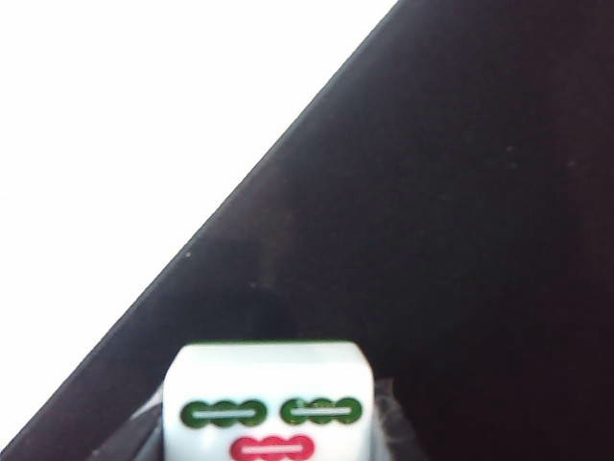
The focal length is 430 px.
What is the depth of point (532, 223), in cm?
10.5
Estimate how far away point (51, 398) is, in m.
0.134
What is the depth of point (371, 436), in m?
0.090
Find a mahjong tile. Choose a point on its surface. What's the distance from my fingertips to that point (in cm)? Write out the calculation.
Where the fingertips would meet: pixel (272, 406), depth ~ 9.5 cm
Mahjong tile: pixel (266, 404), depth ~ 9.3 cm
Forward = object depth - fingertip depth = 9.3 - 9.5 = -0.2 cm
Right of the fingertips ~ -0.1 cm
Down from the fingertips ~ -0.1 cm
Total distance = sqrt(forward**2 + right**2 + down**2) = sqrt((-0.2)**2 + (-0.1)**2 + (-0.1)**2) = 0.2 cm
